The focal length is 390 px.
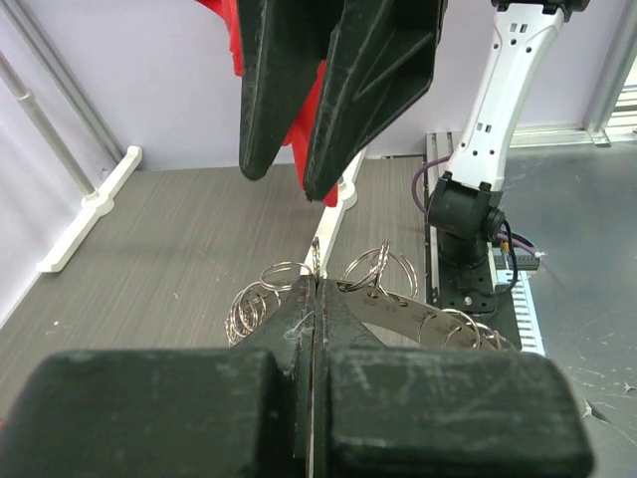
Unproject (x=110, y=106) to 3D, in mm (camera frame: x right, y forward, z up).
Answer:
(-454, 844, 294)

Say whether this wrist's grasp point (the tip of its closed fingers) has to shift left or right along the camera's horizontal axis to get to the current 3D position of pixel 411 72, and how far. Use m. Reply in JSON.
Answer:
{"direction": "right", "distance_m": 0.042}

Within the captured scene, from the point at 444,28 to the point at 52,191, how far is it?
80.2 centimetres

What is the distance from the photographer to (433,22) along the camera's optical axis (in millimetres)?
147

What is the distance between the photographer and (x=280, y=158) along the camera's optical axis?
832 millimetres

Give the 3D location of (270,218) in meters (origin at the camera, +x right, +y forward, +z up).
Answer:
(-0.088, 0.712, 0.041)

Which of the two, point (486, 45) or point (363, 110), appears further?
point (486, 45)

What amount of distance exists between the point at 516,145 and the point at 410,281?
1.193 ft

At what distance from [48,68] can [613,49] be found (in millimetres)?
1016

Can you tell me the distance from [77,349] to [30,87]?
0.517 metres

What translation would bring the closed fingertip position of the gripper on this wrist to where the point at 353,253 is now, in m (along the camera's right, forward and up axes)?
(0.058, 0.473, -0.003)

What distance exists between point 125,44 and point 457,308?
2.464 ft

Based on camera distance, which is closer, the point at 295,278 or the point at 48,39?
the point at 295,278

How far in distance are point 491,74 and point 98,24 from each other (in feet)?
2.287

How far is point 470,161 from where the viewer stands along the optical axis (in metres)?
0.452

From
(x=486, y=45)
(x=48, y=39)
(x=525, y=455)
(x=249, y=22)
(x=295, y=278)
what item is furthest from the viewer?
(x=48, y=39)

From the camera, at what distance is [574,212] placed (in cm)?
59.3

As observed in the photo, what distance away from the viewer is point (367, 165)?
760 millimetres

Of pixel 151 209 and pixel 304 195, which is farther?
pixel 151 209

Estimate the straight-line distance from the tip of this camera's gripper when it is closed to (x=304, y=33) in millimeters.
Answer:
102

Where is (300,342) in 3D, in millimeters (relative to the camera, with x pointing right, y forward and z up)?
(-4, 85, -22)

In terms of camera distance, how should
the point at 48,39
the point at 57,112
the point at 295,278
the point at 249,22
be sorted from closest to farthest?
the point at 249,22 < the point at 295,278 < the point at 48,39 < the point at 57,112

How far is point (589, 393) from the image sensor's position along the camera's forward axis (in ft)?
1.402

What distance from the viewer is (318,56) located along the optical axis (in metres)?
0.174

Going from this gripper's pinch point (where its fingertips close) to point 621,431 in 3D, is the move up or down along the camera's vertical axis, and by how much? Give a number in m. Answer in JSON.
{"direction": "down", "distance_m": 0.180}

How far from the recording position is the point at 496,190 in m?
0.455

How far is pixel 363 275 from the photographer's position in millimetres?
593
